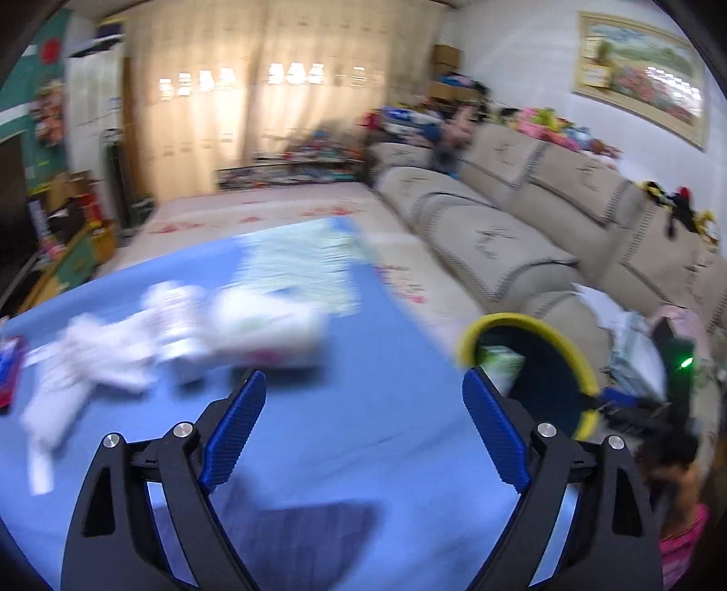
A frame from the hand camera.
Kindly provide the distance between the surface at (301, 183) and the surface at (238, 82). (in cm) Straight line: 122.3 cm.
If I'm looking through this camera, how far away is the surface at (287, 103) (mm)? Its depth is about 2078 mm.
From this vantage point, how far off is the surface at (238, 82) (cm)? Roughly 177.6 cm.
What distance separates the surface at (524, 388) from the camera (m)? 0.429 m, roughly.
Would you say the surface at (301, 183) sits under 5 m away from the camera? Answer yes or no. yes
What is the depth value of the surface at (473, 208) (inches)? It's 52.0 in away.
